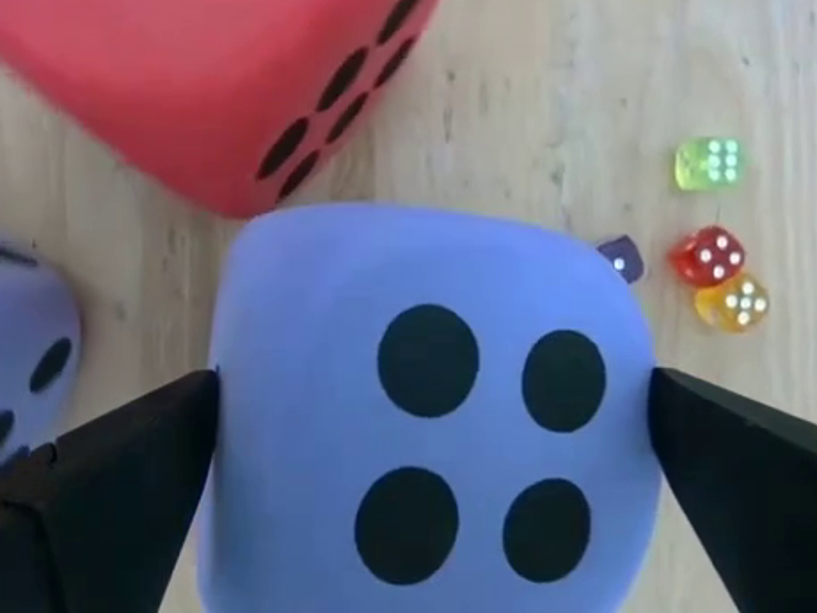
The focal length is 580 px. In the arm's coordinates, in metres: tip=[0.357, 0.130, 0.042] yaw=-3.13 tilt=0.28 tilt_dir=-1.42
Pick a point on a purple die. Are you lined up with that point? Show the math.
Purple die: pixel (430, 418)
Where the gripper would land: (431, 397)
Gap right in the image ≈ -0.001 m
Gap up in the image ≈ 0.003 m
Image right, in the arm's axes = (cos(yaw), sin(yaw)) = (cos(-3.13), sin(-3.13)) = (-1.000, -0.012)
Image up, in the arm's axes = (-sin(yaw), cos(yaw)) = (0.012, -1.000)
Move = gap right * image right + gap up * image up = -0.001 * (-1.000, -0.012) + 0.003 * (0.012, -1.000) = (0.001, -0.003) m
Goal = tip + move = (0.357, 0.130) + (0.001, -0.003) = (0.358, 0.127) m
Length of the move = sqrt(0.001^2 + (-0.003)^2) = 0.003 m
Lined up (within 0.02 m)? 0.003 < 0.02, so yes
